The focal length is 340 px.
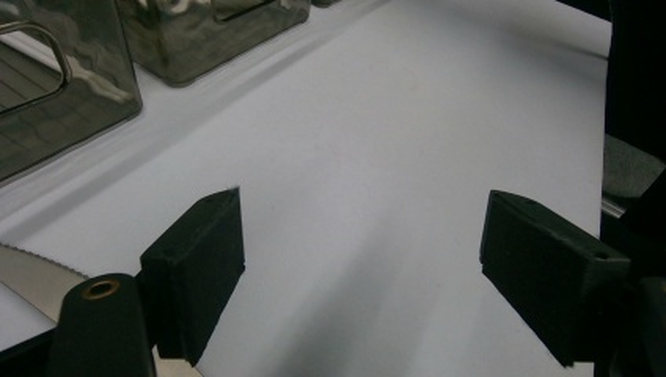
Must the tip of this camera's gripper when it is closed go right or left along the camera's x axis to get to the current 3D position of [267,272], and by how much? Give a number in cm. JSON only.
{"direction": "left", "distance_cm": 3.9}

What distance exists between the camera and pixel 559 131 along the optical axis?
10.61 inches

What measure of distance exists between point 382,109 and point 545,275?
0.186m

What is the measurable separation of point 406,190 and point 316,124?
7.1 cm

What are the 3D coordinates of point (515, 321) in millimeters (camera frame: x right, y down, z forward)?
(87, 63, 161)

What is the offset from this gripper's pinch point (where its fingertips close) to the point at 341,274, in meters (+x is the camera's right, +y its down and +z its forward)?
(-0.006, 0.032, 0.045)

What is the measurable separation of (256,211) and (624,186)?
4.923 feet

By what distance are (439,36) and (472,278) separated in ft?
0.830

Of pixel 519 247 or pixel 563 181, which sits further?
pixel 563 181

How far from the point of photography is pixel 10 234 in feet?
0.462

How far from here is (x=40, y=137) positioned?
15.3 cm

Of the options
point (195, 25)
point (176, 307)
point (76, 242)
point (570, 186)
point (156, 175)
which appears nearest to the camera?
point (176, 307)

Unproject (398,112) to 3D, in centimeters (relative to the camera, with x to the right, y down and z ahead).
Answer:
(4.7, -5.5, 24.5)

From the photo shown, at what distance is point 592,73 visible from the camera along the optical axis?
0.346 m

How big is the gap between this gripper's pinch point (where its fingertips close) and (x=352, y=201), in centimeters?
7.3

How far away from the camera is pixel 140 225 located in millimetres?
155

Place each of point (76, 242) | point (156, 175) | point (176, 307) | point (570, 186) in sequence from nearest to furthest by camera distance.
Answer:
point (176, 307), point (76, 242), point (156, 175), point (570, 186)

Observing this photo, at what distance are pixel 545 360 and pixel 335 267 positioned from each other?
0.103 m

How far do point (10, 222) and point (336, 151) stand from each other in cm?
15.8

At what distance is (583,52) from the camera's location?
0.374 metres

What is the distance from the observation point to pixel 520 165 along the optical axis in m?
0.234

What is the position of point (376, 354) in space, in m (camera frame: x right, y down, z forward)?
(0.018, 0.068, 0.140)

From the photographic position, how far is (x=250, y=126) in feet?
0.682

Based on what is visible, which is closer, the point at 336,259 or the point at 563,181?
the point at 336,259

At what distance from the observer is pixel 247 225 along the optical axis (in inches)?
6.52

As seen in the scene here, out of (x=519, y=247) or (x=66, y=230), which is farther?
(x=66, y=230)

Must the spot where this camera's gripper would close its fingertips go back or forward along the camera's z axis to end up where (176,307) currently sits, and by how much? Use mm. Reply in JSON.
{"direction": "back", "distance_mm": 47}
